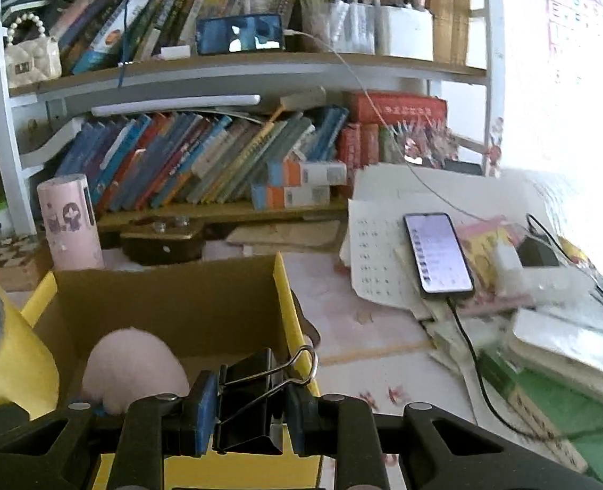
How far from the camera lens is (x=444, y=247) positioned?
0.543 m

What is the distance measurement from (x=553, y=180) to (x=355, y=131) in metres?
0.764

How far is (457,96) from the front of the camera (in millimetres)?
908

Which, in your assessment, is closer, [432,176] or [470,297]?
[470,297]

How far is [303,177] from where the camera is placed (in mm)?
752

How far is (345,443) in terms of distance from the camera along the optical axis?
7.3 cm

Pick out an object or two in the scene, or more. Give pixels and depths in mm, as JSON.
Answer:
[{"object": "plush toy", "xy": [134, 368], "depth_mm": 292}, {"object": "lit phone", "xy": [437, 251], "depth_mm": 538}, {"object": "tape roll", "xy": [12, 358], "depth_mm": 119}, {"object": "black binder clip", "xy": [249, 411], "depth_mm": 116}]

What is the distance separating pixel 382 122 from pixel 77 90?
0.630 m

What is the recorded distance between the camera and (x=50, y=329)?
1.087ft

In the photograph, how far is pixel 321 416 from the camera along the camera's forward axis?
95 millimetres

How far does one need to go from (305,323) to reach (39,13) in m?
0.730

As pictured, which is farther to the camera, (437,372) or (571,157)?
(571,157)

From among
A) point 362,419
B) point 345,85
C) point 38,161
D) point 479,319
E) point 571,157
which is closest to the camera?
point 362,419

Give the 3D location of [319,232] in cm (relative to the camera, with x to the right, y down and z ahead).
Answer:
(3.2, -2.3, 72.5)

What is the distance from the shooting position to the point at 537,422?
0.985 ft

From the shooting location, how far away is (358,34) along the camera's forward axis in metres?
0.631

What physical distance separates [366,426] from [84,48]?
2.563ft

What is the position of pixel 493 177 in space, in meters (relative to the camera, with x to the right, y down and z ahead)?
(0.340, -0.123, 0.637)
